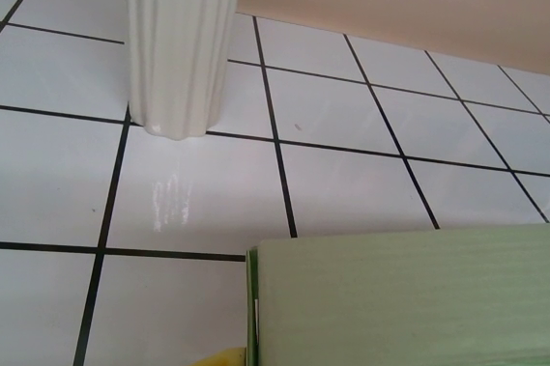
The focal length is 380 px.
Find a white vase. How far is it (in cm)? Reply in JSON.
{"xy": [180, 34], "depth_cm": 19.1}
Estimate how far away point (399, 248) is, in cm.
7.9
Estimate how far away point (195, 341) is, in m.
0.17
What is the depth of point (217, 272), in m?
0.19
